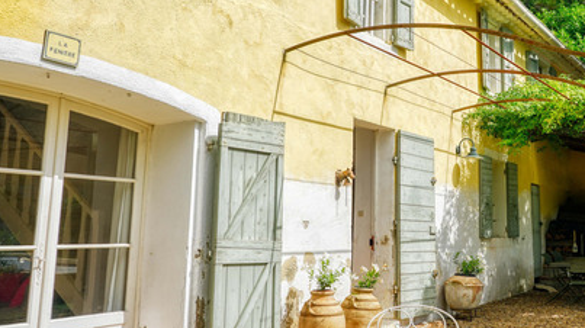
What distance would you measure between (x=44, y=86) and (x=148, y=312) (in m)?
1.83

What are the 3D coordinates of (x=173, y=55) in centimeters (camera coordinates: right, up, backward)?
(-87, 82, -467)

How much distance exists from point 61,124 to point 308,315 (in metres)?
2.48

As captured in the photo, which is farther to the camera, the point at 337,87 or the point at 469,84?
the point at 469,84

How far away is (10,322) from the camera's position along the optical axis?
4187mm

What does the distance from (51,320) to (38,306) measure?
0.49 ft

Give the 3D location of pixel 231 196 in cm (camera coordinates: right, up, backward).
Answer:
(-46, -25, -490)

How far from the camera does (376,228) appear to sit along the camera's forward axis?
7201mm

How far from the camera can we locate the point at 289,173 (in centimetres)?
565

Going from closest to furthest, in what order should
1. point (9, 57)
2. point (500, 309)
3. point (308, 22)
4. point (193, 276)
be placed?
1. point (9, 57)
2. point (193, 276)
3. point (308, 22)
4. point (500, 309)

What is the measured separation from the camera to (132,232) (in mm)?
4936

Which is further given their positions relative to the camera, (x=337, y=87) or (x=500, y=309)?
(x=500, y=309)

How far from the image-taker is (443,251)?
319 inches

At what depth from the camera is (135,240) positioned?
16.2 feet

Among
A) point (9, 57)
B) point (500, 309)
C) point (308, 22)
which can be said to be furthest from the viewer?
point (500, 309)

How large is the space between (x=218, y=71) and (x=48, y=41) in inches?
56.6

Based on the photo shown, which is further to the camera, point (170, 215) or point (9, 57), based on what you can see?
point (170, 215)

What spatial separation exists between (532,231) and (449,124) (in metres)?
3.77

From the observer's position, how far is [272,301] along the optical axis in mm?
5123

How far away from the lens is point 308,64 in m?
5.90

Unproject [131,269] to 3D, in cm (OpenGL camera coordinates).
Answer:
(-120, -79, -491)

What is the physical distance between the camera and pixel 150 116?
4897mm

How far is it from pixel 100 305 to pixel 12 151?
4.22 ft
